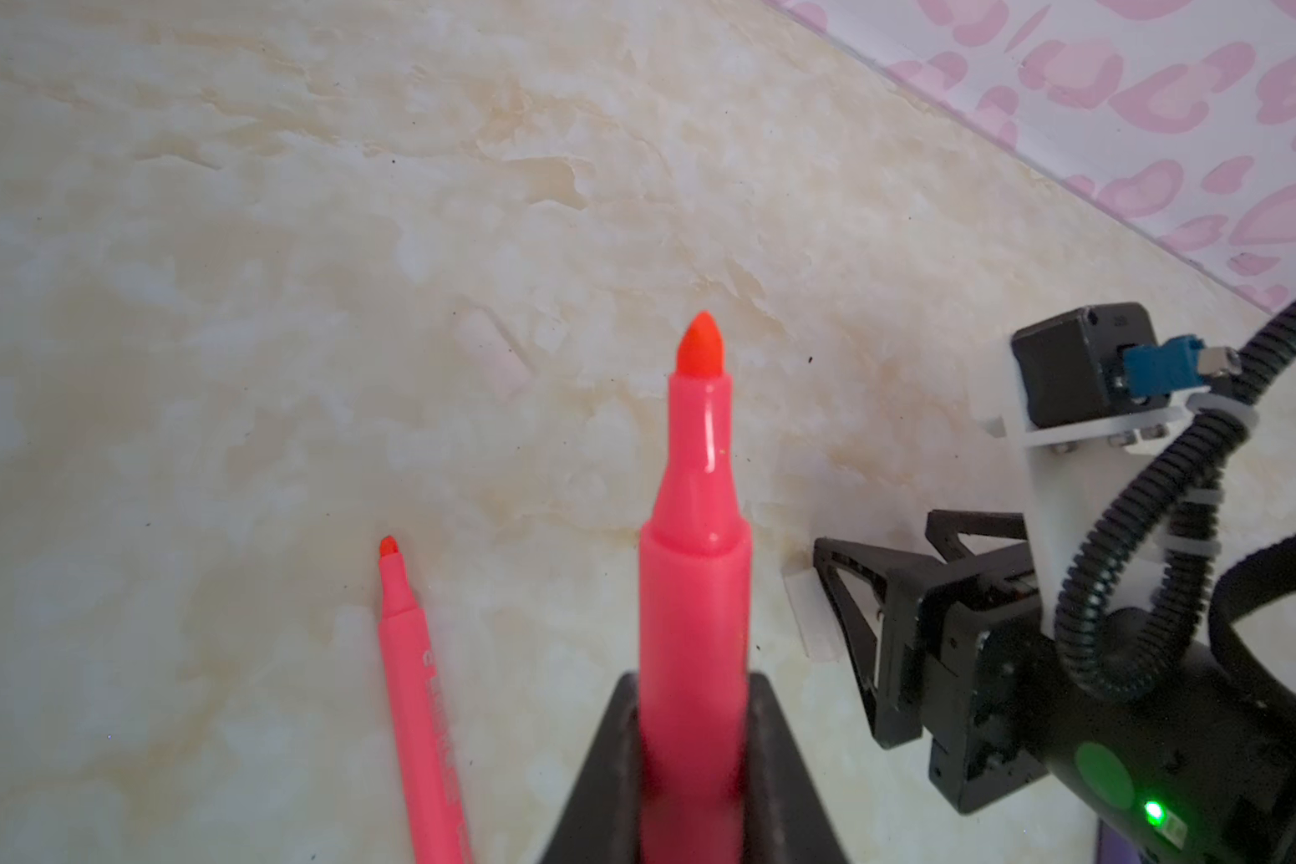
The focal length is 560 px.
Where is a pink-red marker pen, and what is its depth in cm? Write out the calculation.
Location: (684, 735)
Endpoints: (640, 599), (749, 600)
Size in the image = √((749 - 640)² + (600 - 599)²) = 109 px
True size ≈ 1.3 cm
Depth = focal length · true size / size in the image = 560 · 1.3 / 109 = 6.7 cm
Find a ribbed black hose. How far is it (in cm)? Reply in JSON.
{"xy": [1119, 680], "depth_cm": 14.8}
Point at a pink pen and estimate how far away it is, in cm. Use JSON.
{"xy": [439, 833], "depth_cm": 17.4}
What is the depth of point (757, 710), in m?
0.071
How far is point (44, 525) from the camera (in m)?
0.175
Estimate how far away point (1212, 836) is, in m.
0.133
